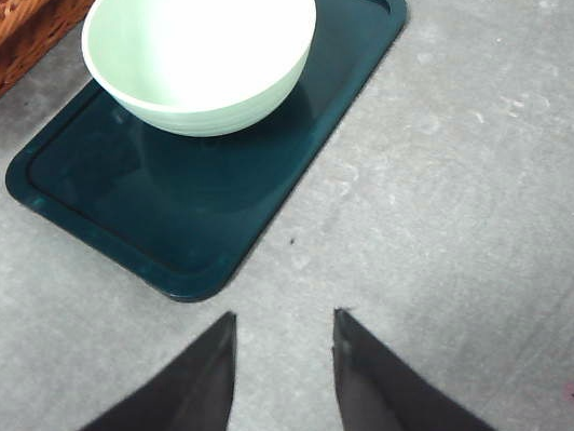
tray in frame ... Yep
